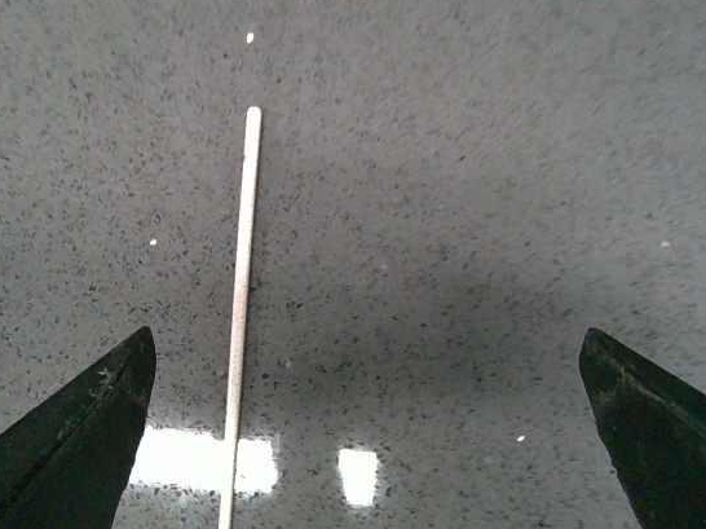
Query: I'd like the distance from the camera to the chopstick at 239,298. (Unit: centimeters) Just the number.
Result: 23.7
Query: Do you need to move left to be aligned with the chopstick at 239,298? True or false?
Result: True.
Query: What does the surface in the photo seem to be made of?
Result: It looks like polished, speckled stone.
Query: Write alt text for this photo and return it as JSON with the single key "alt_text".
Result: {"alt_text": "A thin pale stick on a glossy grey speckled surface, with a dark gripper finger at each lower side."}
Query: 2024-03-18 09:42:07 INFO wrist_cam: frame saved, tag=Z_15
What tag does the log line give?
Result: Z_15
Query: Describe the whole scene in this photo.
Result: A long, thin, pale stick lies on a shiny grey speckled surface, left of the middle and running down to the bottom edge. Two dark gripper fingers reach in from the lower left and lower right. Bright white reflections show on the surface near the bottom.
